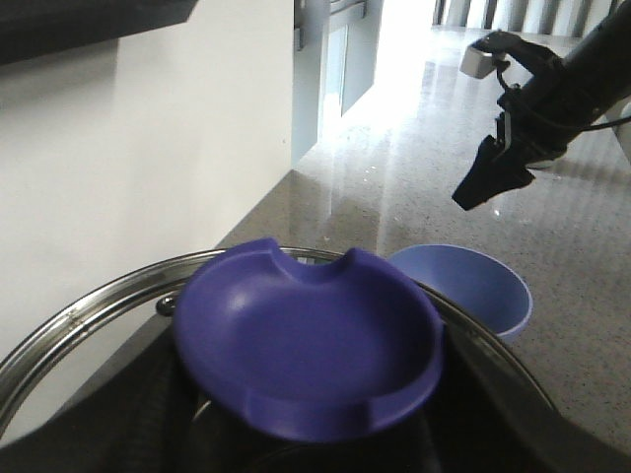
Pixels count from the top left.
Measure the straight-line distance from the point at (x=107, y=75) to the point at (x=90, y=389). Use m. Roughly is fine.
About 0.27 metres
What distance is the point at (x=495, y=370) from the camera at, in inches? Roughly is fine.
About 4 inches
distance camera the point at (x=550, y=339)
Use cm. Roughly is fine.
About 52 centimetres
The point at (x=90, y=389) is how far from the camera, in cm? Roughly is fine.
About 44 centimetres
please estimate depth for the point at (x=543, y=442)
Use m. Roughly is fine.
About 0.07 metres
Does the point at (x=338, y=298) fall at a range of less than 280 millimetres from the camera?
Yes
